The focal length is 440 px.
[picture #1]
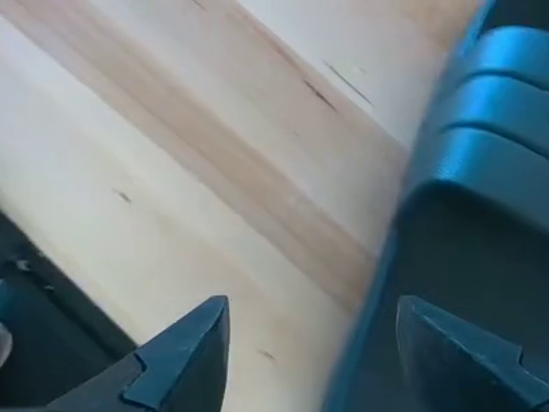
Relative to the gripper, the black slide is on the right.
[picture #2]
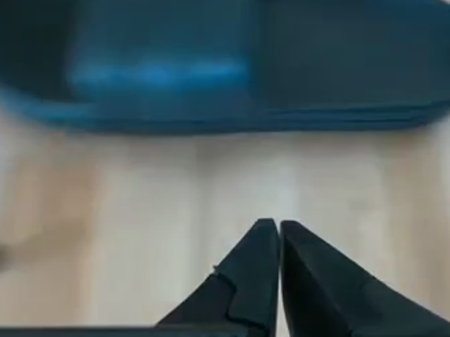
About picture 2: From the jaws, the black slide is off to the left as seen in the photo.
